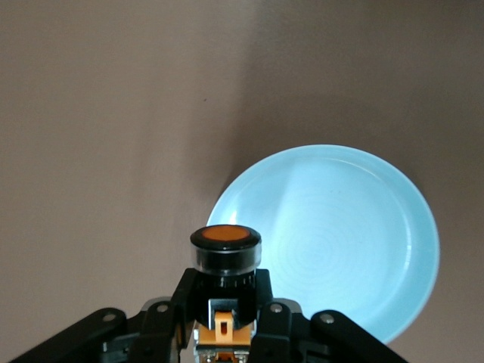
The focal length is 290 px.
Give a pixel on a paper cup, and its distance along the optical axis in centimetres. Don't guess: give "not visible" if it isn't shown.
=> not visible
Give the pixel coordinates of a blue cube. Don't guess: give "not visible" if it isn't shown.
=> not visible
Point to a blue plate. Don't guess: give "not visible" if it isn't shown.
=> column 347, row 234
